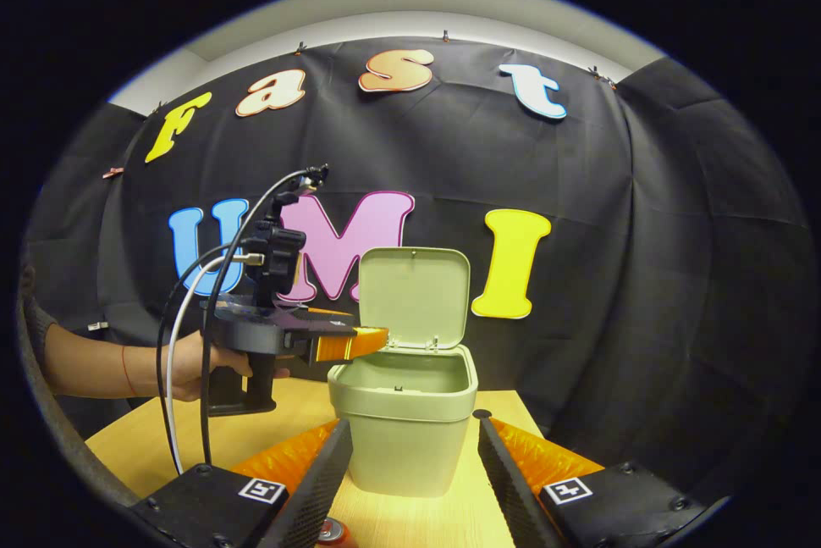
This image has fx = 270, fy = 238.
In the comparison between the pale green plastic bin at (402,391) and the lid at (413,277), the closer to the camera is the pale green plastic bin.
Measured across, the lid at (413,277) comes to 7.4 inches.
